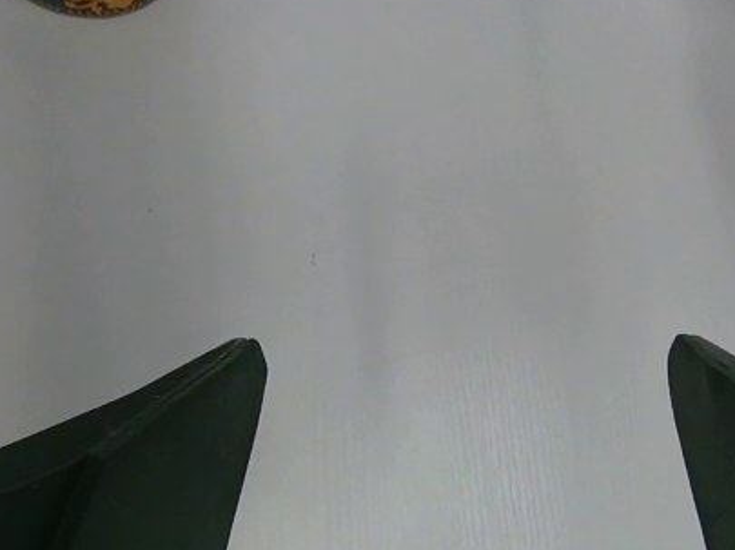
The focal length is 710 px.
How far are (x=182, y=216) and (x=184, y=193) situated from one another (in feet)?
0.041

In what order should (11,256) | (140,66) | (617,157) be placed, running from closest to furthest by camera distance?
(11,256)
(140,66)
(617,157)

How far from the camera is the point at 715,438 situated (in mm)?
115

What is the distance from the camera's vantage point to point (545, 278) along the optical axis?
0.420m

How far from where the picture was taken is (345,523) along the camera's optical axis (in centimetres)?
37.3

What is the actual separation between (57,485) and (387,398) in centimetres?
31.2

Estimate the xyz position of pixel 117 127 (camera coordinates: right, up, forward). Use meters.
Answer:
(-0.127, 0.075, 0.379)

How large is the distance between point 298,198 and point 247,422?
0.258m

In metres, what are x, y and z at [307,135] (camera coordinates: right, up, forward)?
(-0.033, 0.078, 0.401)

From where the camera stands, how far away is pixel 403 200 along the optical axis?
0.408 metres

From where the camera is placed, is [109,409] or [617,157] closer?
[109,409]

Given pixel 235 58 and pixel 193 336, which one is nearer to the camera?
pixel 193 336

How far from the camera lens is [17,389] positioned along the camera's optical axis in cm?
35.1

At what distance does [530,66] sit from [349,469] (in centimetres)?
26.8

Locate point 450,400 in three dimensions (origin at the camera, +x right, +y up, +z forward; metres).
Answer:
(0.047, -0.070, 0.396)

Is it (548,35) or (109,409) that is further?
(548,35)

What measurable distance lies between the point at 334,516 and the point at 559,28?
1.080 feet

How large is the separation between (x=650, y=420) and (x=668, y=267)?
3.90 inches

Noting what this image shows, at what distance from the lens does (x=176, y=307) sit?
1.221 ft

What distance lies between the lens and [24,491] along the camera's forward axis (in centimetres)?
7.9

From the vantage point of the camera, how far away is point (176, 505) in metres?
0.113

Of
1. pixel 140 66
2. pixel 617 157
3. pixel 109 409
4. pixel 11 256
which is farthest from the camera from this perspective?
pixel 617 157

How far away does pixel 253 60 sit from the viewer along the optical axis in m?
0.400
